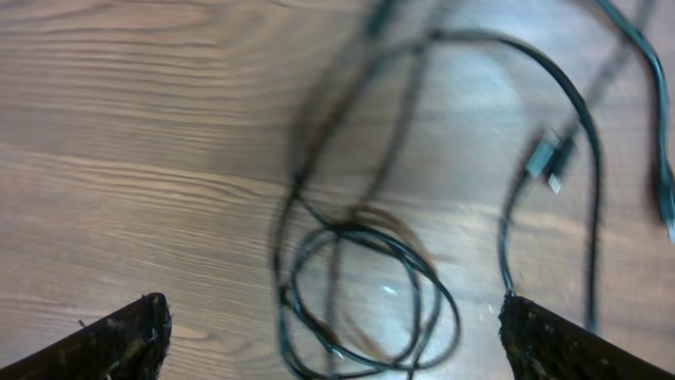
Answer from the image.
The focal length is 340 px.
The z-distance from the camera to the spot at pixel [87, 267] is 33 cm.
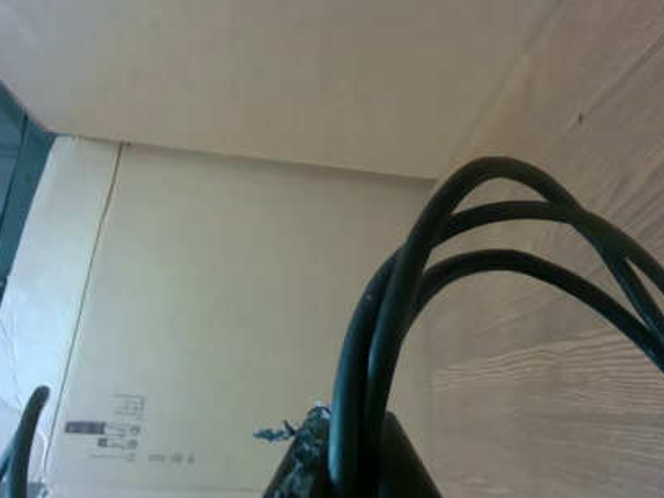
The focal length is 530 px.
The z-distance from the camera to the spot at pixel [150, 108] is 89 cm.
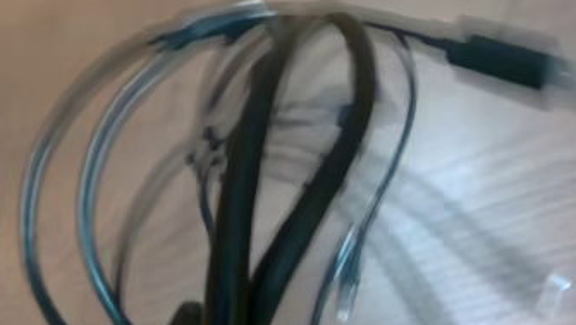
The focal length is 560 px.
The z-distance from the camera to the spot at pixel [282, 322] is 41 cm.
